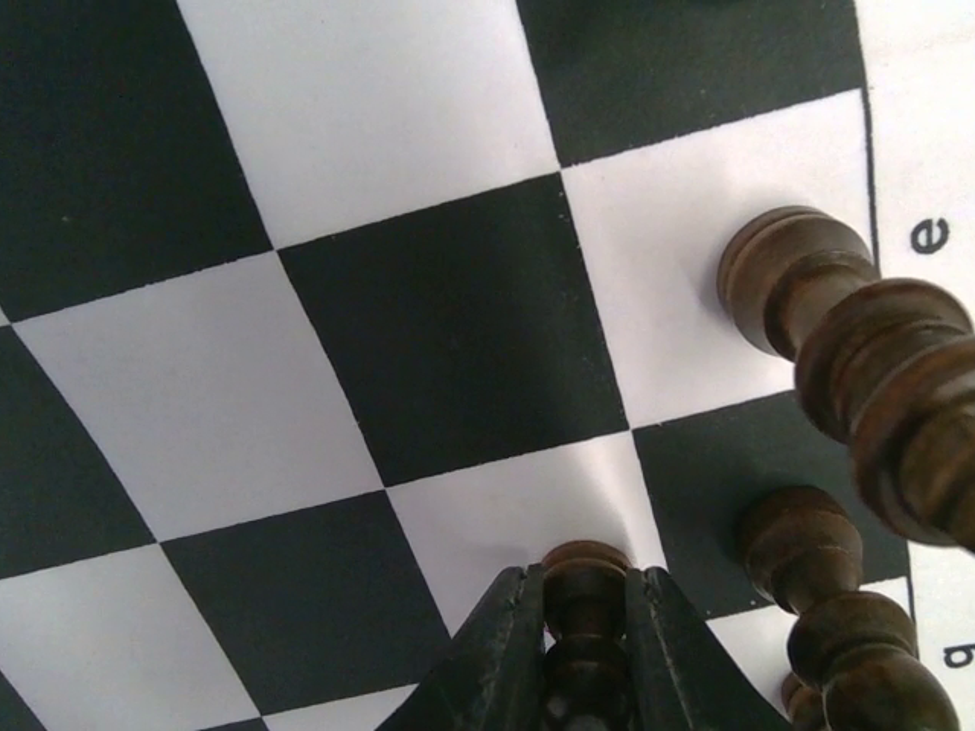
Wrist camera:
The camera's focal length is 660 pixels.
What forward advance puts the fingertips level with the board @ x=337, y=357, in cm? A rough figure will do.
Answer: approximately 1 centimetre
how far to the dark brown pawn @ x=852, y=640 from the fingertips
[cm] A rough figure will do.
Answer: approximately 4 centimetres
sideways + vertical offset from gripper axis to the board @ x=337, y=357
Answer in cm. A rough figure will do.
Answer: left 3 centimetres / up 3 centimetres
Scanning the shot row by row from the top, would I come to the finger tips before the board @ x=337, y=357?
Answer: no
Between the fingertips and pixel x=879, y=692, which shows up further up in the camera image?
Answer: the fingertips
